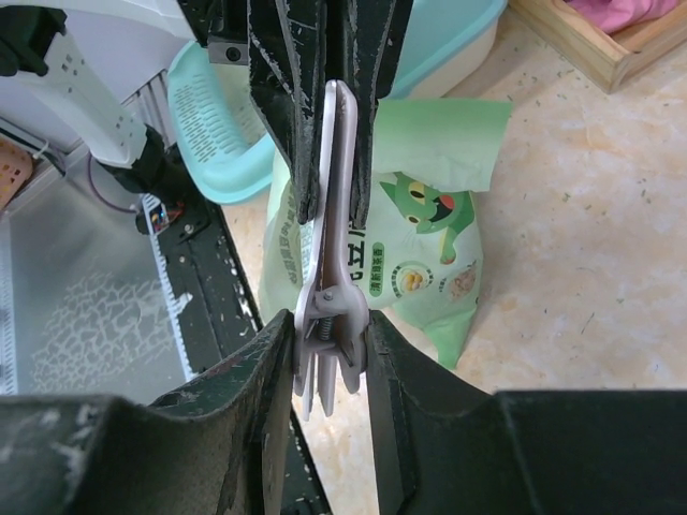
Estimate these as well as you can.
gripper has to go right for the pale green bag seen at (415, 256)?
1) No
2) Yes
2

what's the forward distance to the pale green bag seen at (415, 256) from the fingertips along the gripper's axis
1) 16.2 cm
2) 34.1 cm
1

